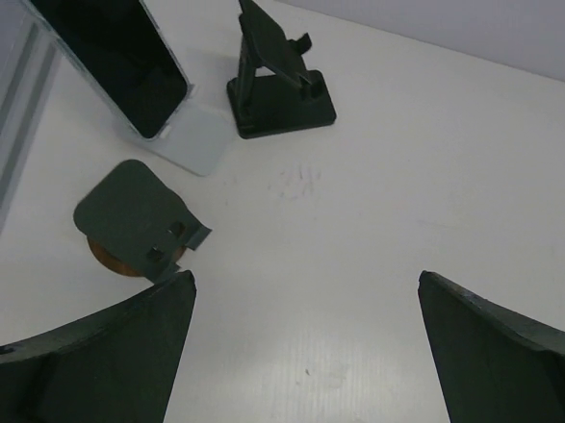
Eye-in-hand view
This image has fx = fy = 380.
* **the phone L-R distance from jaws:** 5.7 in to the left
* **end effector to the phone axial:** 8.0 in
